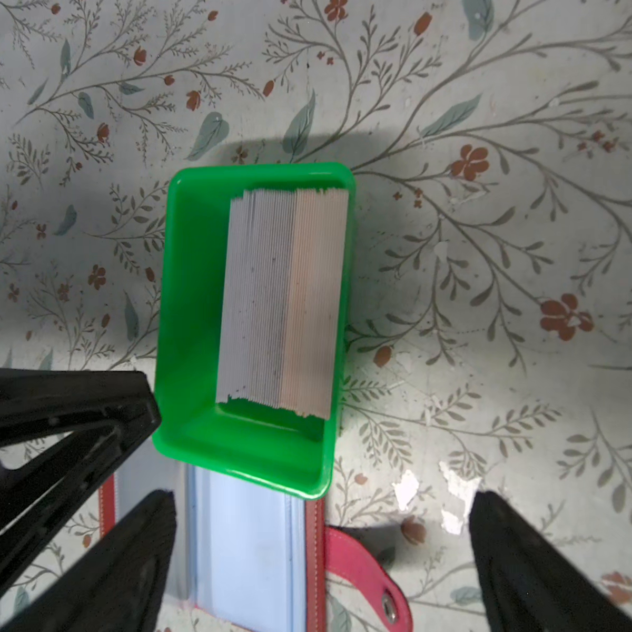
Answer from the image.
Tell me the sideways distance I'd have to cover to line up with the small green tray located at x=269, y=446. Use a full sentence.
The left/right gap between the gripper fingers and the small green tray located at x=269, y=446 measures 2.6 centimetres left.
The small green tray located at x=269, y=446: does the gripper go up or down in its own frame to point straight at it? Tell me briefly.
The gripper should go down.
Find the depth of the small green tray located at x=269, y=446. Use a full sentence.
In this image, the depth of the small green tray located at x=269, y=446 is roughly 17.7 centimetres.
